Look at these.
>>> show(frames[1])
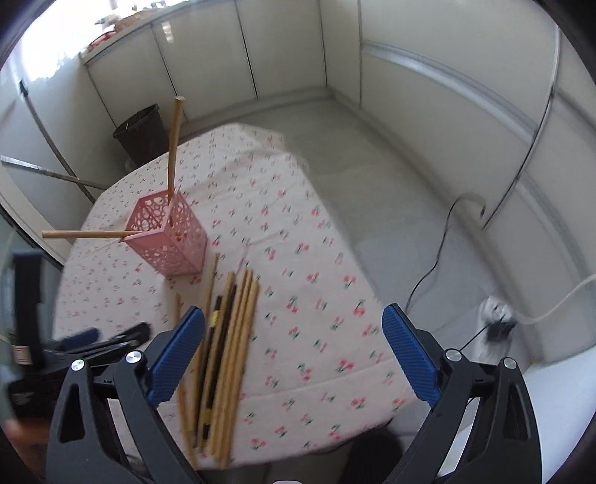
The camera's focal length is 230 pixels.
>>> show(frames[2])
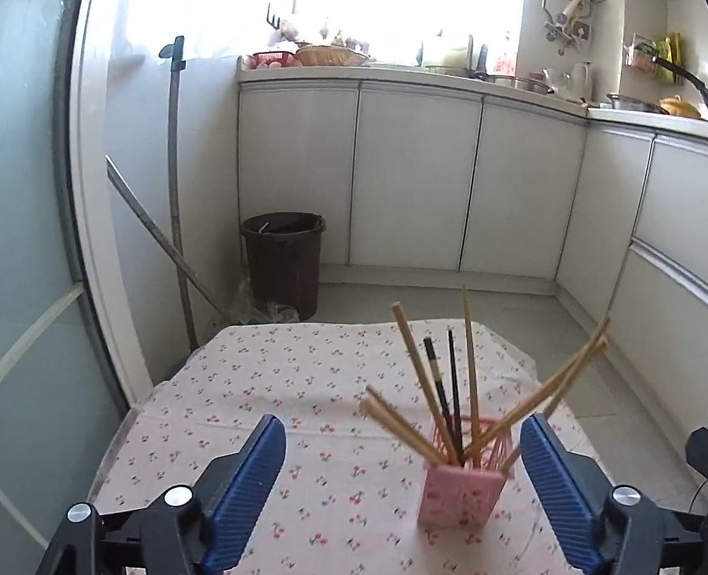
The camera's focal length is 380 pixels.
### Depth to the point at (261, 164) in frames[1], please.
The depth is 0.414 meters.

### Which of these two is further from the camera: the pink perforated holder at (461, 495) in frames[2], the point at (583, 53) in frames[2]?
My answer is the point at (583, 53) in frames[2].

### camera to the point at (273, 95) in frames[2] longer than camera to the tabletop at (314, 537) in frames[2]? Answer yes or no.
yes

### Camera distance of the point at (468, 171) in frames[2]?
1.202 meters or so.

